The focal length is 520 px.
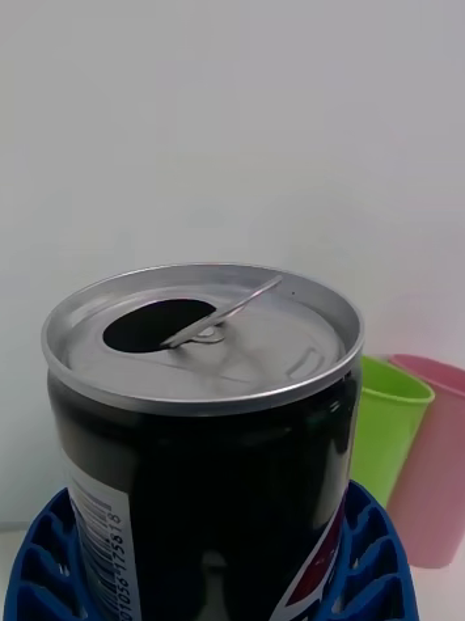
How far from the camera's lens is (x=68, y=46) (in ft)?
1.30

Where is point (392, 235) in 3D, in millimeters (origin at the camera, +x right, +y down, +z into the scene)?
(196, -93, 640)

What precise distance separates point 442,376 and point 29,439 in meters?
0.53

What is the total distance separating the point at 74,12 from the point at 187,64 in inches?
4.03

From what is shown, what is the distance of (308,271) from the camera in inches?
23.10

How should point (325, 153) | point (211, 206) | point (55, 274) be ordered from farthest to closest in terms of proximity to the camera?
point (325, 153) → point (211, 206) → point (55, 274)

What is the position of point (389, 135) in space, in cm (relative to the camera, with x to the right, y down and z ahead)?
(17.9, -20.0, 59.3)

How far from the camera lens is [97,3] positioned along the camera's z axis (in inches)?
15.68

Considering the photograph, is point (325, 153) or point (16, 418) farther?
point (325, 153)

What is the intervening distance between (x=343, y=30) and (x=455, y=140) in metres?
0.22

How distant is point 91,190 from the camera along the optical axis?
17.09 inches

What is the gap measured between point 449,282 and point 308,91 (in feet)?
1.16

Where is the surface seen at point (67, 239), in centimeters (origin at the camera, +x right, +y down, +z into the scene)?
(-14.1, -6.1, 43.5)

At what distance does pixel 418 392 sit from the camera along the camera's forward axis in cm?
56.0

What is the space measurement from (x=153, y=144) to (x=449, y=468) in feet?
1.56

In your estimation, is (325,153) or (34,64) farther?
(325,153)

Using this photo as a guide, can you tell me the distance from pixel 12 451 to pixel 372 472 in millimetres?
343

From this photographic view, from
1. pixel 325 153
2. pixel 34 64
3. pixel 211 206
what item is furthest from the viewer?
pixel 325 153

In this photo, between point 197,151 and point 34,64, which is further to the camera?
point 197,151

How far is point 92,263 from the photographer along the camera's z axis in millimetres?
452

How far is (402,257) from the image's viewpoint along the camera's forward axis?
66.1 centimetres

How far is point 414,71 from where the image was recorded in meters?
0.59

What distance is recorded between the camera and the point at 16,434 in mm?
459
